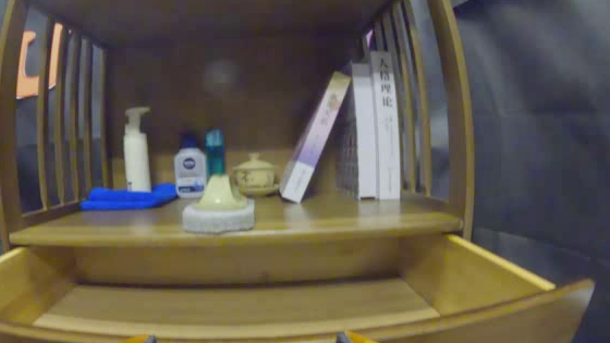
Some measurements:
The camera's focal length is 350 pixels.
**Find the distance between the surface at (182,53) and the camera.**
About 0.646 metres.

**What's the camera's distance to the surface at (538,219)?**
About 0.756 metres.

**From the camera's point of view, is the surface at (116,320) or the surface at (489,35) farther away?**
The surface at (489,35).

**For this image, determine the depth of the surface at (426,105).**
About 0.445 metres.

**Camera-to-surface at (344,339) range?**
About 0.131 metres.

